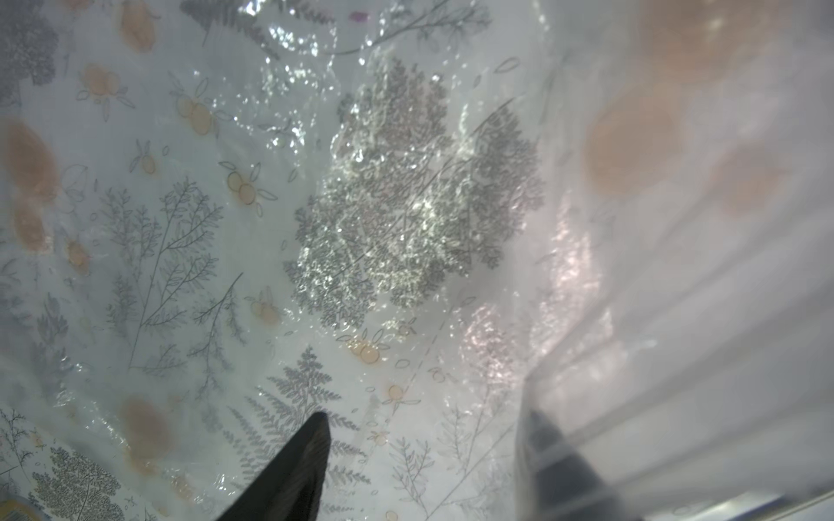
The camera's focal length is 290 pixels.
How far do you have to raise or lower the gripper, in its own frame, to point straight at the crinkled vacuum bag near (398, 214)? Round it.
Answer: 5 cm up
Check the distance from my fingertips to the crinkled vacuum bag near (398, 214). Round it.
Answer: 8 cm
